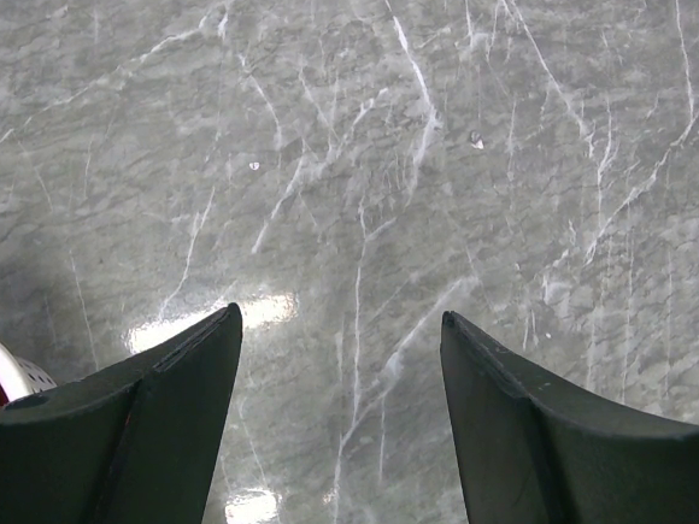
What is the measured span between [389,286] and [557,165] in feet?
0.564

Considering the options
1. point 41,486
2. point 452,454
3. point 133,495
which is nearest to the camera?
point 41,486

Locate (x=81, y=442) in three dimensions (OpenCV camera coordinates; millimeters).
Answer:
(-38, 25, 66)

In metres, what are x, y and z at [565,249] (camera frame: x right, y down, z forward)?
(0.171, -0.009, 0.367)

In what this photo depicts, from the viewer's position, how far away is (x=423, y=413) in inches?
13.23

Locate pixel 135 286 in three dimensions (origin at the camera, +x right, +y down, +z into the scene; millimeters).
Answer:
(-151, 17, 334)

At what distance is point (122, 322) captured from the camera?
0.329 m

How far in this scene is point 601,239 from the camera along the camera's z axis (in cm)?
37.2

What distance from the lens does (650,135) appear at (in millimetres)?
392

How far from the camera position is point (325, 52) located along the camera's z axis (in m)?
0.379

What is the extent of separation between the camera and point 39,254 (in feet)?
1.090

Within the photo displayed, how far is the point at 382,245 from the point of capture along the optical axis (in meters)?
0.355

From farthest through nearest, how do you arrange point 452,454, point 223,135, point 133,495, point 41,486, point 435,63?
point 435,63 > point 223,135 > point 452,454 > point 133,495 > point 41,486

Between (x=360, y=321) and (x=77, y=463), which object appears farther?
(x=360, y=321)

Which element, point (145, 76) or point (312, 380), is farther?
point (145, 76)

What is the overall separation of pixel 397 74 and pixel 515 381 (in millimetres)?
340

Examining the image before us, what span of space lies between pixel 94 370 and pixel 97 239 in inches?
3.61

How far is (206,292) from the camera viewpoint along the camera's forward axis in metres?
0.338

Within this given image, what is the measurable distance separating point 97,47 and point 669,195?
0.473 metres

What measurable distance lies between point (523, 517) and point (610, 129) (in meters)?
0.398

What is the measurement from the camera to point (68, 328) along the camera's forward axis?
1.067 ft

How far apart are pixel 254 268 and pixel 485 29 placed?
277 millimetres

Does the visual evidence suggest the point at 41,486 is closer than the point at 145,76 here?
Yes
